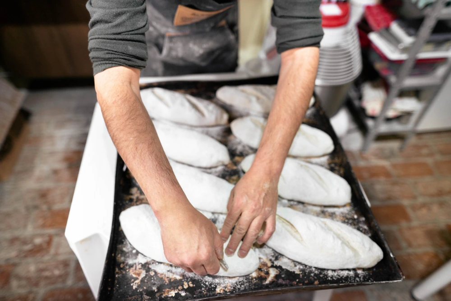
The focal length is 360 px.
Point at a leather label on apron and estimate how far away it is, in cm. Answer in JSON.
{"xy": [192, 15], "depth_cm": 77.5}
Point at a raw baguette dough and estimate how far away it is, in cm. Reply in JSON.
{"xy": [153, 243], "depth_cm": 62.4}
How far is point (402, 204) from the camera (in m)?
1.109
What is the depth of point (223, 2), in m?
0.767
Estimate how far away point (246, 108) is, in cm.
84.8
